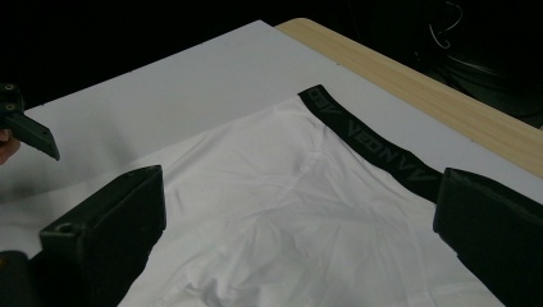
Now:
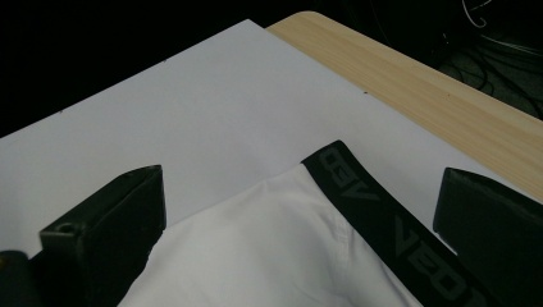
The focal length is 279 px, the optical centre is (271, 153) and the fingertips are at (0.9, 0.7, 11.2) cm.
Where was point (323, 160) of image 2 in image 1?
[310, 94]
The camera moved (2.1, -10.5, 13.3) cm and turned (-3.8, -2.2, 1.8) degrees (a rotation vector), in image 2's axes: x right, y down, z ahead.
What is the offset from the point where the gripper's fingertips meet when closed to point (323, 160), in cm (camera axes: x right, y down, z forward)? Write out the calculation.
Same point in image 1: (310, 94)
Lens distortion: small
Without the rotation = (310, 94) rotated by (3.8, 2.2, -1.8) degrees = (320, 73)
Parallax in y = 73 - 160 = -87 px
Pixels from centre = 73 - 153 = -80 px
Depth = (focal length * move down - pixels from centre * move ahead) / parallax = (279 * (-10.5) - (-80) * 13.3) / (-87) = (-2929.5 - (-1064)) / (-87) = -1865.5 / (-87) = 21.4 cm
Right of the camera = (x - centre x) * depth / focal length = (323 - 271) * 21.4 / 279 = 4.0 cm
Down from the camera = (y - centre y) * depth / focal length = (160 - 153) * 21.4 / 279 = 0.5 cm
Offset = (right, down, depth) - fingertips = (4.0, 0.5, 21.4) - (0.9, 0.7, 11.2) = (3.1, -0.2, 10.2) cm
Between the fingers? no
